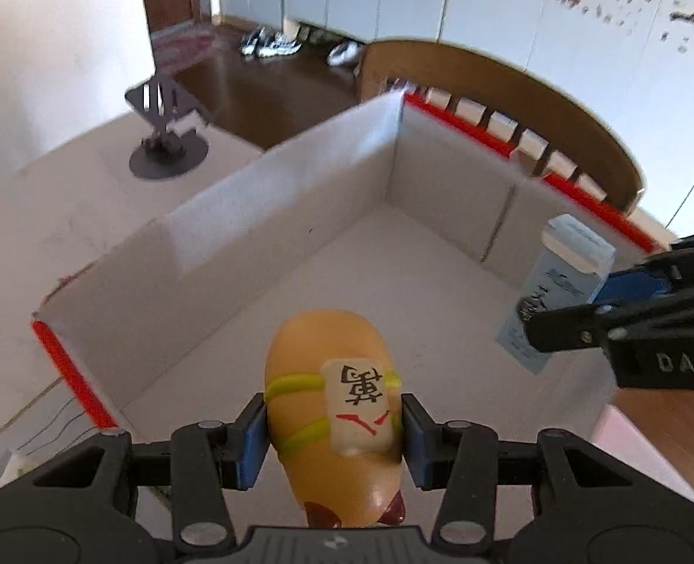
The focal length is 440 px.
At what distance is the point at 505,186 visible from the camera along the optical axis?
29.1cm

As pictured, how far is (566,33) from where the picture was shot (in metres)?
1.327

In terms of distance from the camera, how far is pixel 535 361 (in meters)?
0.197

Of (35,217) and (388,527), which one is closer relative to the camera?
(388,527)

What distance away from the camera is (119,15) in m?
0.891

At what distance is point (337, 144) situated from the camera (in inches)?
11.52

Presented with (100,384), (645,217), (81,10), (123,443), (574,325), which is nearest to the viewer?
(123,443)

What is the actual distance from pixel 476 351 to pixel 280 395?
20.3 cm

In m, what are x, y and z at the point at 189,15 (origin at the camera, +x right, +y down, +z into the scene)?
(-1.071, -1.859, 2.525)

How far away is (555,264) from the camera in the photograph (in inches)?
6.99

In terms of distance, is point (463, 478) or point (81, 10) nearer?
point (463, 478)

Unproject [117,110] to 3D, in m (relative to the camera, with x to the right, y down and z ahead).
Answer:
(-0.650, -0.498, 1.073)

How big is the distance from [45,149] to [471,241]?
1.138 metres

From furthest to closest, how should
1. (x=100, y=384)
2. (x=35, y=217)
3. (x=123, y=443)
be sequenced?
1. (x=35, y=217)
2. (x=100, y=384)
3. (x=123, y=443)

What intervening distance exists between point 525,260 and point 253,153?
276 mm

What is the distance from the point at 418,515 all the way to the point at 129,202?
35.0 cm

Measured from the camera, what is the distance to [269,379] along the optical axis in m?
0.138

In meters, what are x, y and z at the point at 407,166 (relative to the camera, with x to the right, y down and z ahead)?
(0.047, -0.091, 0.339)

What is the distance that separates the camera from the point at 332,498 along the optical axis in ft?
0.391

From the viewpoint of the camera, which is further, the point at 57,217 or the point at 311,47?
the point at 311,47

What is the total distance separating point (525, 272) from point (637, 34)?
149.1 centimetres

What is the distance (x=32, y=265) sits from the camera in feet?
1.036

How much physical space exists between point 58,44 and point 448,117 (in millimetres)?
1053
